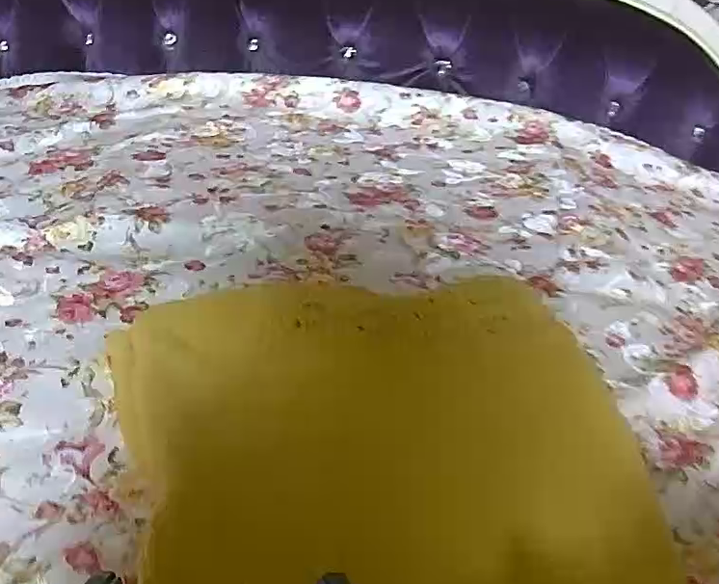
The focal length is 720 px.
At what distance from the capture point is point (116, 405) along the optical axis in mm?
305

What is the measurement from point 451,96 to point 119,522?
54.0 centimetres

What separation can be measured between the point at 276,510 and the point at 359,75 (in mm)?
586

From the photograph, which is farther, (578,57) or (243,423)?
(578,57)

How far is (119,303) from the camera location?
380 millimetres

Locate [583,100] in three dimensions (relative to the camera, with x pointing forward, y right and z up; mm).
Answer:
(718, 240, 206)

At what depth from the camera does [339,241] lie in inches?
18.03

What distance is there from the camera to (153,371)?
301 millimetres

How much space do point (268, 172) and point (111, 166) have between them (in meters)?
0.119

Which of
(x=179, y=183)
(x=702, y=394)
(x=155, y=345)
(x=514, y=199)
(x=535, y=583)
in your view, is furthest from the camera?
(x=514, y=199)

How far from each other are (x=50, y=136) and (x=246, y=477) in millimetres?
445

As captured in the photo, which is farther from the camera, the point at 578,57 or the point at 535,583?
the point at 578,57

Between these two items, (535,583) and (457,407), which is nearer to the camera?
(535,583)

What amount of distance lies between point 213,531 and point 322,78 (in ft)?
1.785

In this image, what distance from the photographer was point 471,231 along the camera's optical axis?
499 millimetres

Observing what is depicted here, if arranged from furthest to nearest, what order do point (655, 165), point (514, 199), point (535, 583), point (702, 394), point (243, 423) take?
point (655, 165)
point (514, 199)
point (702, 394)
point (243, 423)
point (535, 583)

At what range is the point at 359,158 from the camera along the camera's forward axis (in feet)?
1.918

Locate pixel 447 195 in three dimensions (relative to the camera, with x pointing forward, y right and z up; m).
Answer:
(0.545, 0.068, 0.074)

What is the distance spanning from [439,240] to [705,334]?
7.35 inches

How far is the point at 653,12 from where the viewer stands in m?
0.692

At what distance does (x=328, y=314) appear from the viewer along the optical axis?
1.116 ft

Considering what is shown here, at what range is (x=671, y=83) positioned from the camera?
703mm

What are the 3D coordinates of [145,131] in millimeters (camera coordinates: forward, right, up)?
(584, -175, 141)
